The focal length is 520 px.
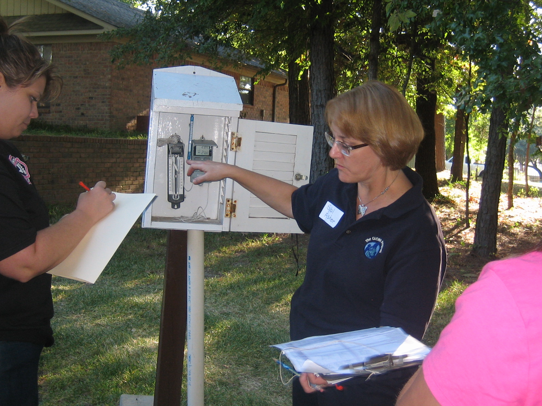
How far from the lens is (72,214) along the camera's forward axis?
1.58 m

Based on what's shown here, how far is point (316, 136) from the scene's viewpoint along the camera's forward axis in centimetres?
688

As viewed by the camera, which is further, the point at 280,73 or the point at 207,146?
the point at 280,73

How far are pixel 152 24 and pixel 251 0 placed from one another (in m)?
1.69

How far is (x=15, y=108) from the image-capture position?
1.53m

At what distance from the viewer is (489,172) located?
6.77 meters

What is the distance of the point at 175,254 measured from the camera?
7.56ft

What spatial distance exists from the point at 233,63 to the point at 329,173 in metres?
7.56

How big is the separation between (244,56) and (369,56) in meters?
3.48

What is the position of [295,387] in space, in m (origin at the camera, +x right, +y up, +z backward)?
(0.09, -0.68, -1.94)

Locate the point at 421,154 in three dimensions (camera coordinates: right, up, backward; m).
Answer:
(3.43, 1.10, -11.82)

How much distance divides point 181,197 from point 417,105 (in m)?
10.4

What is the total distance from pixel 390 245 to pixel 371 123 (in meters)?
0.41

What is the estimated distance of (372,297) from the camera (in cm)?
167

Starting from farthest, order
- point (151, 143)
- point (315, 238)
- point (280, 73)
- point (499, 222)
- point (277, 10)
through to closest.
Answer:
point (280, 73) > point (499, 222) > point (277, 10) > point (151, 143) > point (315, 238)

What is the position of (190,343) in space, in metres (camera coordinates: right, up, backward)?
(-0.34, -0.59, -2.22)

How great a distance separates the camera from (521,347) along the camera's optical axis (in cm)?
78

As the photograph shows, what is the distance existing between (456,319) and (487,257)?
670 cm

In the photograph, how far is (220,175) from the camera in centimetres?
213

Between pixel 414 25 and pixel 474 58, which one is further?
pixel 414 25

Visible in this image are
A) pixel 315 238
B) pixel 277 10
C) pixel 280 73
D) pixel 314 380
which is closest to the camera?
pixel 314 380

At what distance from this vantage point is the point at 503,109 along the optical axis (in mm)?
4575

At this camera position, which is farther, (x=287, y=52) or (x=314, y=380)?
(x=287, y=52)
